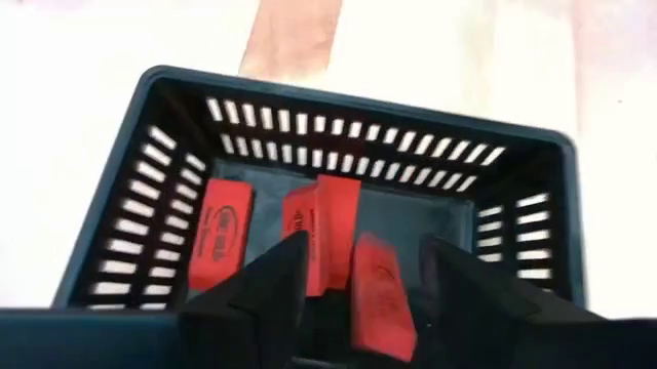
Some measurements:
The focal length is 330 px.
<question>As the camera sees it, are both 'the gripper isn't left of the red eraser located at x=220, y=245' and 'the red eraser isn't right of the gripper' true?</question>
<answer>yes</answer>
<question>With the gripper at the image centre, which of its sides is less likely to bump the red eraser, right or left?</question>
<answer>right</answer>
